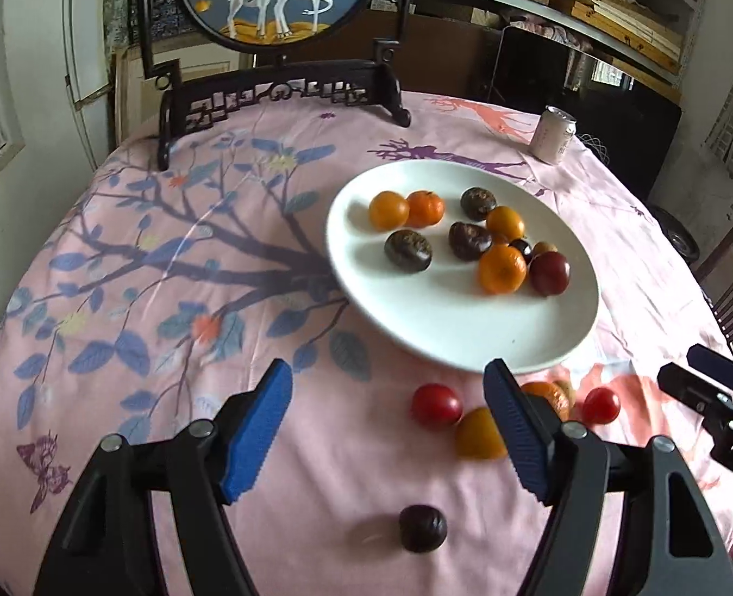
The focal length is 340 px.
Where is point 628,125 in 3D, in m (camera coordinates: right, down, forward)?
(1.174, -0.756, 1.001)

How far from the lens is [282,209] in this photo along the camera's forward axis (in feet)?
1.059

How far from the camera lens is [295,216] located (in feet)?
1.043

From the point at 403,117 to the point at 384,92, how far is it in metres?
0.062

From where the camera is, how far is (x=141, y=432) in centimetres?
17.6

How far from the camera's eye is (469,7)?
829 millimetres

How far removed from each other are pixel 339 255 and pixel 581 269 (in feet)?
0.756

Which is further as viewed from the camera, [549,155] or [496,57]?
[496,57]

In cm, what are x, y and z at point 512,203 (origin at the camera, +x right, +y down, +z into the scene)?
(16.4, -10.5, 33.9)

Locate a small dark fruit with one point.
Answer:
[423, 528]

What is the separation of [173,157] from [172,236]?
18.2cm

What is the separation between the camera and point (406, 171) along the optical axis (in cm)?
33.5

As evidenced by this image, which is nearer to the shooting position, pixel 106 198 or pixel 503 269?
pixel 503 269

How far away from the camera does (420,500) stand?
0.176 m

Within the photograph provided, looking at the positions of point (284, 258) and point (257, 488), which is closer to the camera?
point (257, 488)

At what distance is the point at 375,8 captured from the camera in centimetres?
84.3

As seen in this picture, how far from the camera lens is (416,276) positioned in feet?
0.907

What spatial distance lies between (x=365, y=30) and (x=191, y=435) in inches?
48.47
